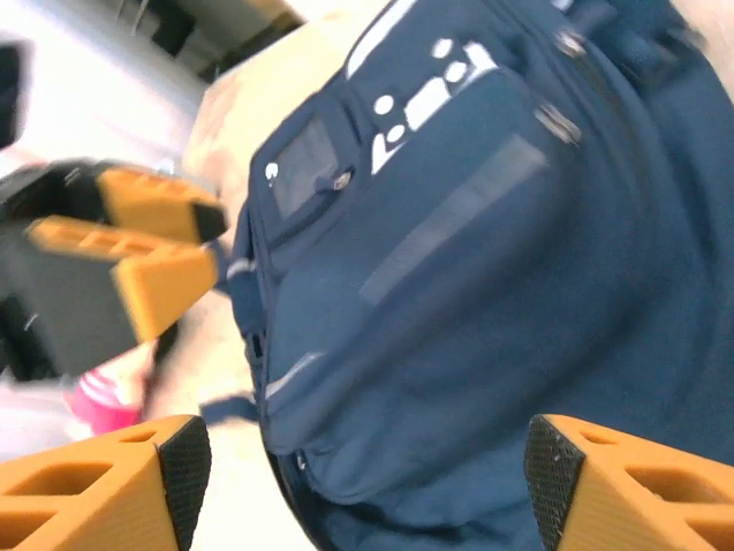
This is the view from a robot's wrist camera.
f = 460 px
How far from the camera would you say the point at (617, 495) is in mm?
63

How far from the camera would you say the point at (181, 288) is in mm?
180

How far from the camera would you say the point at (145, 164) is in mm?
775

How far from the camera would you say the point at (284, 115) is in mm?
599

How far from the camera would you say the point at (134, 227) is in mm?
235

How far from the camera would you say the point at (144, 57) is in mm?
761

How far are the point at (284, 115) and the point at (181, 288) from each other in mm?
474

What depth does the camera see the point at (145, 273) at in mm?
166

